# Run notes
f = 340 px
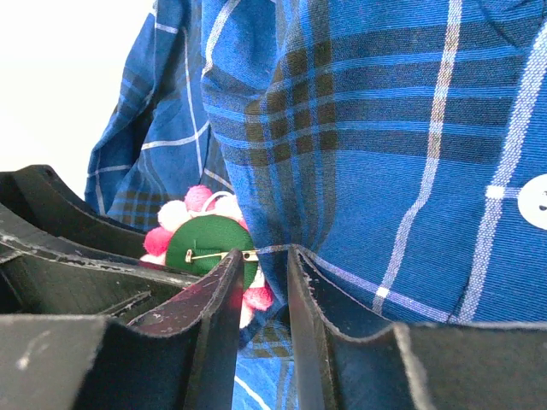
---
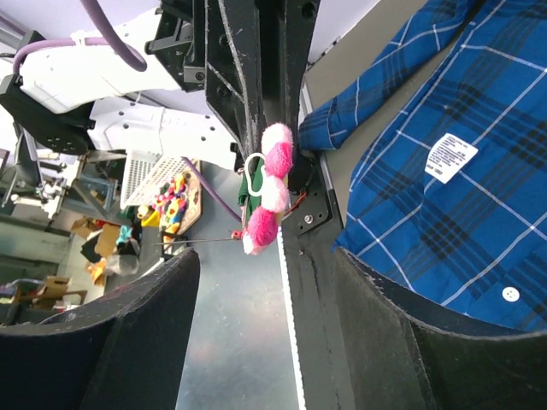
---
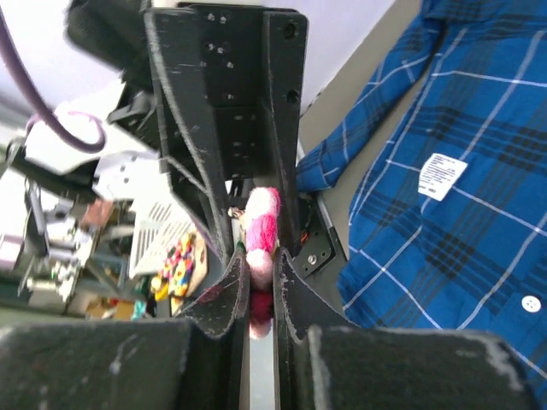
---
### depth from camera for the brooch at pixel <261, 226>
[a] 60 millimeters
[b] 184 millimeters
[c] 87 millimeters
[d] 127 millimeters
d

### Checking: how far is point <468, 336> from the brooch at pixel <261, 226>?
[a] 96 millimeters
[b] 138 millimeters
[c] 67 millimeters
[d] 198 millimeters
a

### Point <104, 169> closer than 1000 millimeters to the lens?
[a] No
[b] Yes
b

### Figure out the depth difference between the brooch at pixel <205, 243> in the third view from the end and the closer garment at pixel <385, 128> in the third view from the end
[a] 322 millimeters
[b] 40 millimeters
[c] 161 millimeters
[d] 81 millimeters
b

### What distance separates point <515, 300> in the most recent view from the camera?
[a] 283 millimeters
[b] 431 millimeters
a

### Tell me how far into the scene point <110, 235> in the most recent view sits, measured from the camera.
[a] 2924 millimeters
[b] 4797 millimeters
a

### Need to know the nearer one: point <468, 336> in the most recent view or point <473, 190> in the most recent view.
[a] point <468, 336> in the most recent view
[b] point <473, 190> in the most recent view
a

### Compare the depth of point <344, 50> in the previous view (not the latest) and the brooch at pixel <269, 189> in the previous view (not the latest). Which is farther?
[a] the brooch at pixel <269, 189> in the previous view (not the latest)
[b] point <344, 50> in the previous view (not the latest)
b

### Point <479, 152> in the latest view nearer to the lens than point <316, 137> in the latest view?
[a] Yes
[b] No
a

